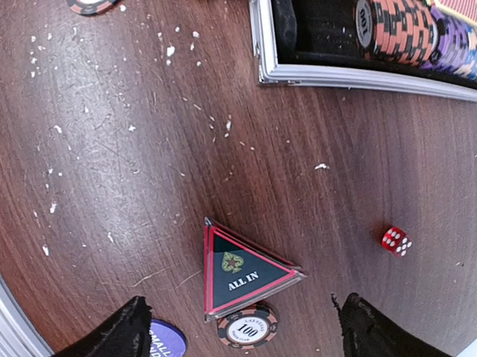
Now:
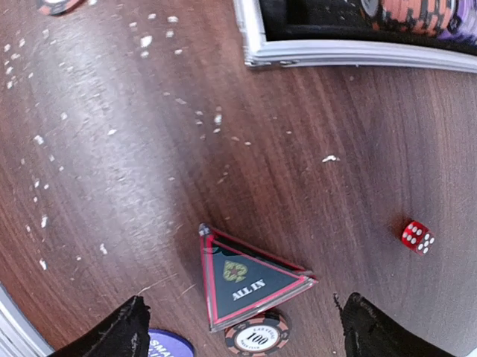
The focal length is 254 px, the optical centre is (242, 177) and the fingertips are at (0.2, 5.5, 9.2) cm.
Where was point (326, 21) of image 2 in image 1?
[326, 50]
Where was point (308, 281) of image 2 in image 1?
[298, 275]
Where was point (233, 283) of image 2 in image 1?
[230, 274]
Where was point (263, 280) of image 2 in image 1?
[257, 272]
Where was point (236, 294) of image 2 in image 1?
[232, 284]
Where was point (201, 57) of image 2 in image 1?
[218, 70]
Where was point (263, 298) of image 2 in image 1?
[256, 289]
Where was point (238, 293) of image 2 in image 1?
[234, 284]
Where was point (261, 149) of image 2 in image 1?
[263, 154]
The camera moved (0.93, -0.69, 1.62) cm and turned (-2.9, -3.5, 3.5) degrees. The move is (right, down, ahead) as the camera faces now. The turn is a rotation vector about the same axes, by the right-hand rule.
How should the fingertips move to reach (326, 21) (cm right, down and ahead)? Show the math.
In image 1: (326, 50)
Lens distortion: too large to triangulate
Depth ~ 9.4 cm
Right of the camera ~ 3.7 cm
Down from the camera ~ -6.9 cm
From the fingertips = (right, down, depth) - fingertips = (3.7, -6.9, 9.4) - (0.2, 5.5, 9.2) = (3.5, -12.4, 0.2) cm
Between the fingers? no
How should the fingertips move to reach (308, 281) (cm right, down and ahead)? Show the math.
In image 1: (298, 275)
Lens distortion: large, but it has little effect on this depth
Corrected for the turn = (298, 275) rotated by (2.9, 3.5, -3.5) degrees = (319, 258)
Shift in y = 258 - 281 = -23 px
Pixels from centre = 258 - 177 = 81 px
Depth = (focal length * move down - pixels from centre * move ahead) / shift = (254 * (-0.69) - 81 * 1.62) / (-23) = (-175.26 - 131.22) / (-23) = -306.48 / (-23) = 13.3 cm
Right of the camera ~ 3.8 cm
Down from the camera ~ 6.0 cm
From the fingertips = (right, down, depth) - fingertips = (3.8, 6.0, 13.3) - (0.2, 5.5, 9.2) = (3.6, 0.5, 4.1) cm
Between the fingers? no
